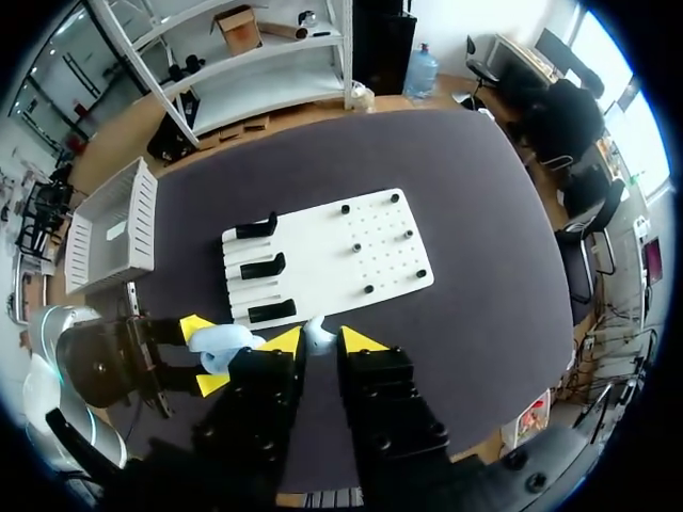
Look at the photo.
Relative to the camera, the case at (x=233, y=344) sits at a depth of 0.123 m.
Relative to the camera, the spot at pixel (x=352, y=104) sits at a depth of 1.326 m.
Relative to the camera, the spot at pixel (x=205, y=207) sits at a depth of 0.359 m.
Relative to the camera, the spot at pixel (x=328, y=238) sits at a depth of 0.325 m.
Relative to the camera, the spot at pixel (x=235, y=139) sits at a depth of 1.347 m.
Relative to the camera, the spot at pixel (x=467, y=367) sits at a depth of 0.268 m.
